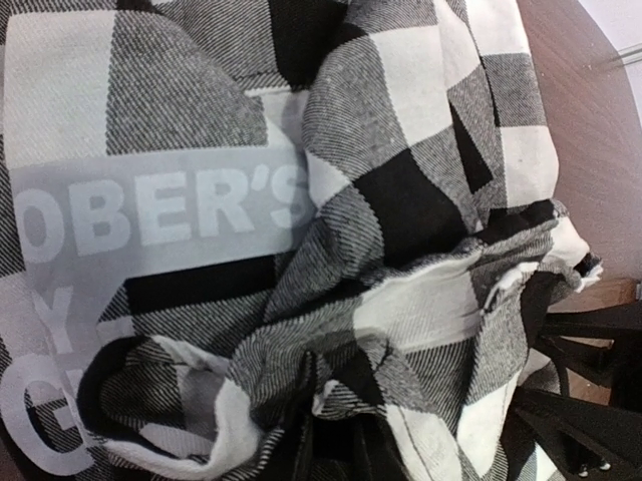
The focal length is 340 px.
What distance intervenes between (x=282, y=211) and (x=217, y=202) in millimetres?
17

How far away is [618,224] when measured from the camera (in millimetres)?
270

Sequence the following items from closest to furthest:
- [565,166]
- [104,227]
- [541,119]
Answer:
[104,227], [541,119], [565,166]

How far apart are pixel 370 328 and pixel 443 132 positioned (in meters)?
0.068

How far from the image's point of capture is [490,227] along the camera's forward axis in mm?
101

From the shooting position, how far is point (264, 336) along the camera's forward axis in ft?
0.246

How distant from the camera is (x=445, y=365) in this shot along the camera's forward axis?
0.092 metres

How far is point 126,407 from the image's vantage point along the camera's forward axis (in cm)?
6.7

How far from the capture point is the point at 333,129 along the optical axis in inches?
3.21

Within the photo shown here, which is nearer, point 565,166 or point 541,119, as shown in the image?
point 541,119

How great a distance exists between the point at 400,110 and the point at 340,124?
24 millimetres

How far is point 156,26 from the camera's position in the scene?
2.37 inches

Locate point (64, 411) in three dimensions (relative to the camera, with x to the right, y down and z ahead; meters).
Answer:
(-0.067, 0.041, 0.060)

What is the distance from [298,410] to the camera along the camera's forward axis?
7.8cm

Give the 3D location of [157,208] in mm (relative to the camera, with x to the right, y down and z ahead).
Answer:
(-38, -9, 68)

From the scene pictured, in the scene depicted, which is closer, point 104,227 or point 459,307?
point 104,227

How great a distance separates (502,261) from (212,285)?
0.280 ft

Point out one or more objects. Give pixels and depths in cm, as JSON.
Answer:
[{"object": "checked shirt", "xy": [401, 200], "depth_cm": 9.0}]
